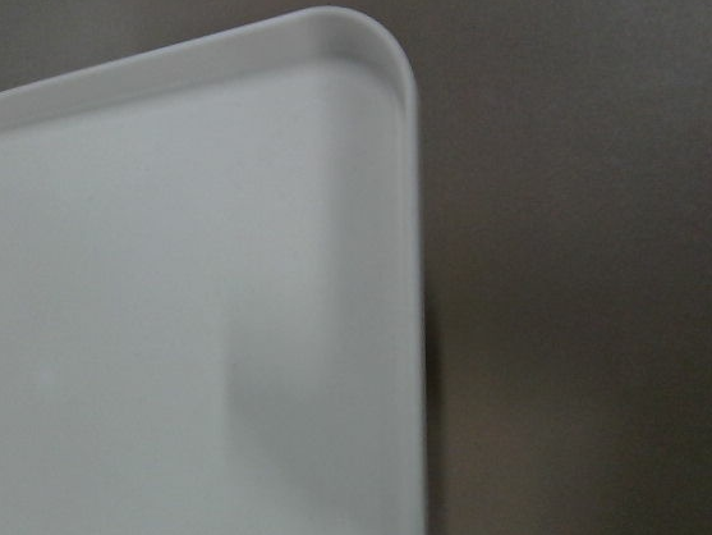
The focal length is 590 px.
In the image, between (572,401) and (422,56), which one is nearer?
(572,401)

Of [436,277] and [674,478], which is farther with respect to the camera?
[436,277]

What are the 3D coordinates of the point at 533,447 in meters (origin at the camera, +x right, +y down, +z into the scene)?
(0.072, 0.072, 0.238)

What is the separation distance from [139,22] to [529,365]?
30.5cm

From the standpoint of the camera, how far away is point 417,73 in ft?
0.912

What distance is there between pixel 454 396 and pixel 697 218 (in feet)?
0.390

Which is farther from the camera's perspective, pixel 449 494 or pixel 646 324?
pixel 449 494

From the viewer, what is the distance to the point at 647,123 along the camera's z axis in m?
0.232

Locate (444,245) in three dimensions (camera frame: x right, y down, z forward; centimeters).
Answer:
(3.9, -1.0, 26.3)

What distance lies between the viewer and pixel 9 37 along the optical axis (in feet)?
1.387

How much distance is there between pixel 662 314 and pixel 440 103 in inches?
5.16

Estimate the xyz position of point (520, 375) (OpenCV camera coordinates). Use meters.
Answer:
(0.068, 0.045, 0.243)

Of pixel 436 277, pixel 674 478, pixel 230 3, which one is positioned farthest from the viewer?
pixel 230 3

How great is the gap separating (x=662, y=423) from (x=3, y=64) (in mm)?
464

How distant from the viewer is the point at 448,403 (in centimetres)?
25.5

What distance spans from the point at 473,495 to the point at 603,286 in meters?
0.101

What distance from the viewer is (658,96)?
0.231m

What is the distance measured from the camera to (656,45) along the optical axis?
0.233m

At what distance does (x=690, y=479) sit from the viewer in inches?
8.38

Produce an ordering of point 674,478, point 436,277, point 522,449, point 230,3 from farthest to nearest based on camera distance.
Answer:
point 230,3, point 436,277, point 522,449, point 674,478

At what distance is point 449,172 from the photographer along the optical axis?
0.266m

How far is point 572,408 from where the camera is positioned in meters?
0.233
